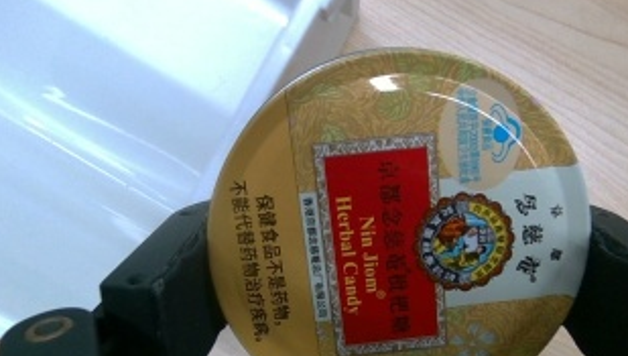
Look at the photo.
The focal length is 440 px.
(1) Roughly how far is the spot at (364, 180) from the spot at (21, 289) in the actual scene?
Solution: about 26.9 cm
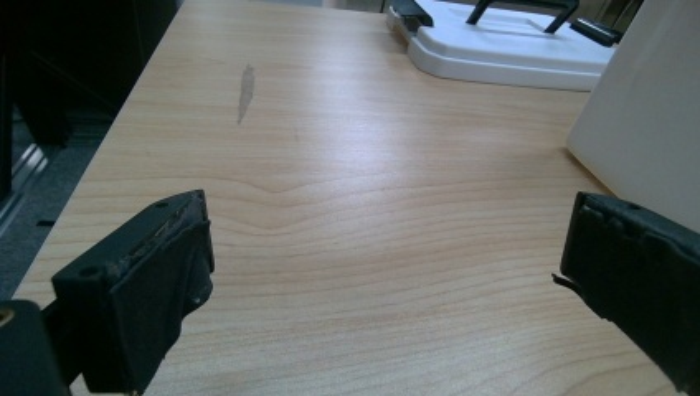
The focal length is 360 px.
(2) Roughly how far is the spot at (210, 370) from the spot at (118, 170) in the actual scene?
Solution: about 12.5 cm
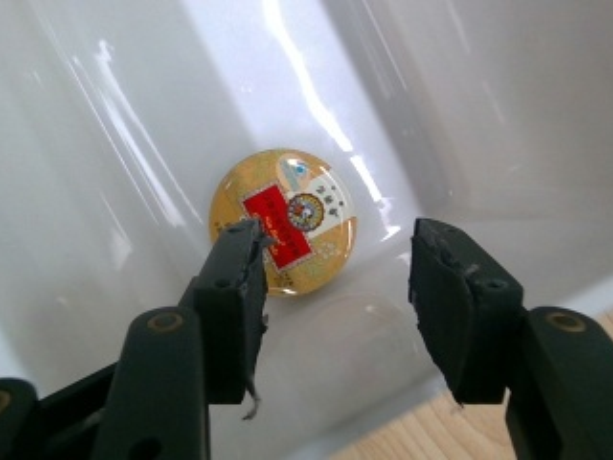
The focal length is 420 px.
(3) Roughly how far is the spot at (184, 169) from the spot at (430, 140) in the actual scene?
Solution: about 13.0 cm
